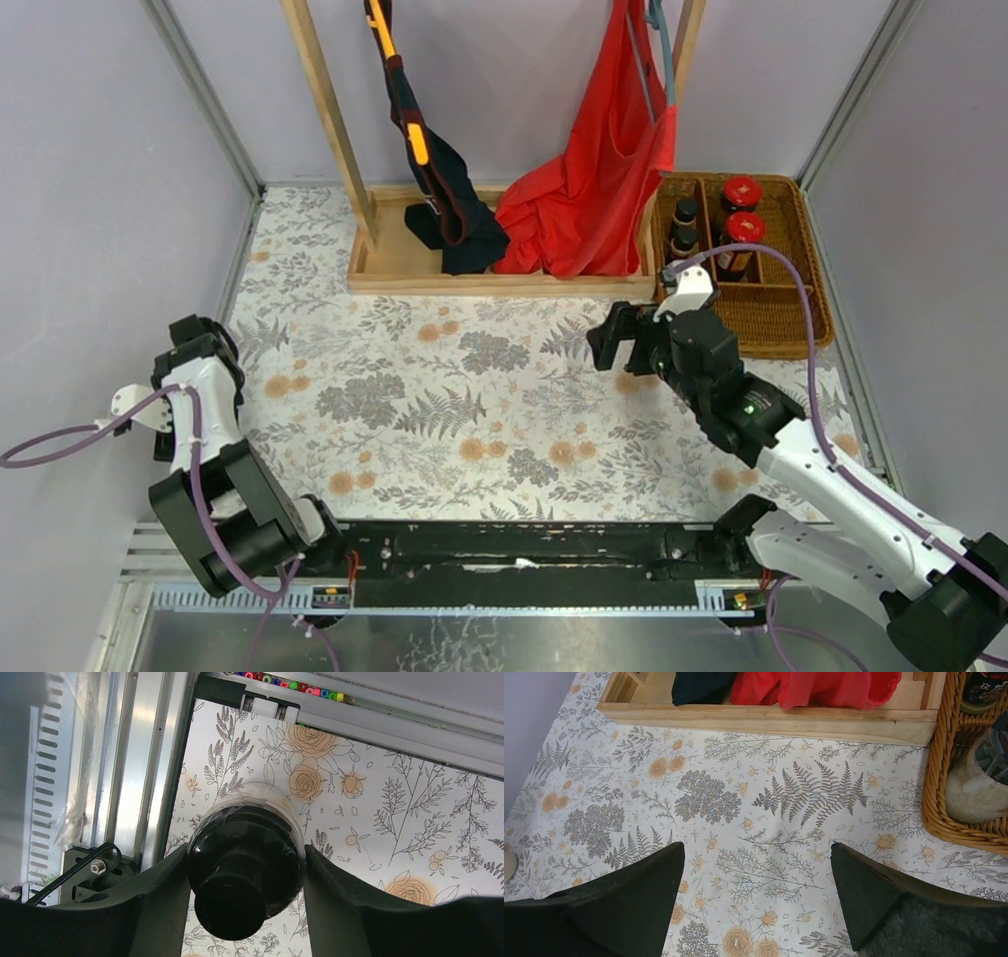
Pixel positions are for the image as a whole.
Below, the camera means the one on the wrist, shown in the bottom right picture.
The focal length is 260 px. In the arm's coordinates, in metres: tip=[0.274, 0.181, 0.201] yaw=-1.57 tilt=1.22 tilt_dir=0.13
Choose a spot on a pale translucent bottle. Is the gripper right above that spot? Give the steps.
Pale translucent bottle: pixel (976, 787)
Spot straight below the gripper: (810, 876)
Offset right in the picture ≈ 0.159 m
Offset up in the picture ≈ 0.065 m
Picture right, in the arm's axes = (cos(yaw), sin(yaw)) = (cos(-1.57), sin(-1.57)) = (0.001, -1.000)
Picture up, in the arm's axes = (-sin(yaw), cos(yaw)) = (1.000, 0.001)
Move = offset right × picture right + offset up × picture up = 0.159 × (0.001, -1.000) + 0.065 × (1.000, 0.001) = (0.065, -0.159) m
Goal = tip + move = (0.274, 0.181) + (0.065, -0.159) = (0.339, 0.022) m
Distance to move = √(0.065² + (-0.159)²) = 0.172 m
Lined up (within 0.02 m)? 0.172 ≥ 0.02, so no
